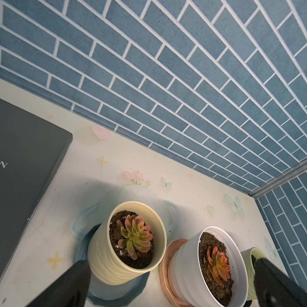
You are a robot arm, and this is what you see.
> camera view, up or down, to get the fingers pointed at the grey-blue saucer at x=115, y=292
Down from the camera's view.
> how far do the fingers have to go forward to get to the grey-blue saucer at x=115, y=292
About 10.4 cm, forward only.
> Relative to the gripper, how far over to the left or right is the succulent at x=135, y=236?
Should be 5.7 cm left.
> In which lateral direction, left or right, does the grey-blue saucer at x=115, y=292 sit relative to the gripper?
Left, as far as I can tell.
